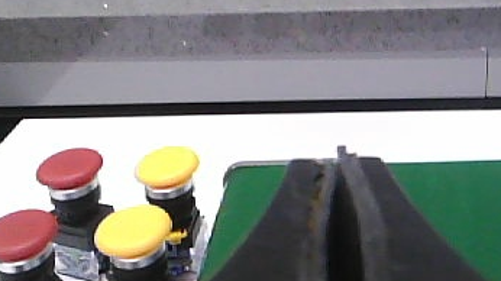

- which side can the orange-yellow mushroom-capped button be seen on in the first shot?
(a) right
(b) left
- (b) left
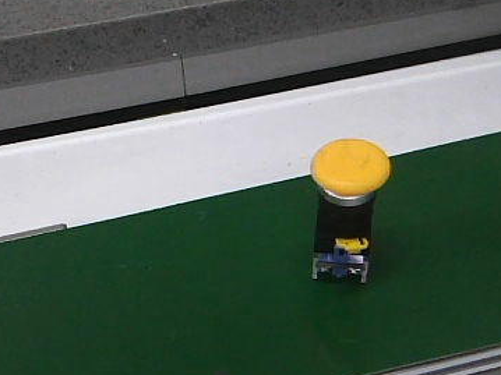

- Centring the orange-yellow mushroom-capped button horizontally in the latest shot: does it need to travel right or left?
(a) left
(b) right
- (a) left
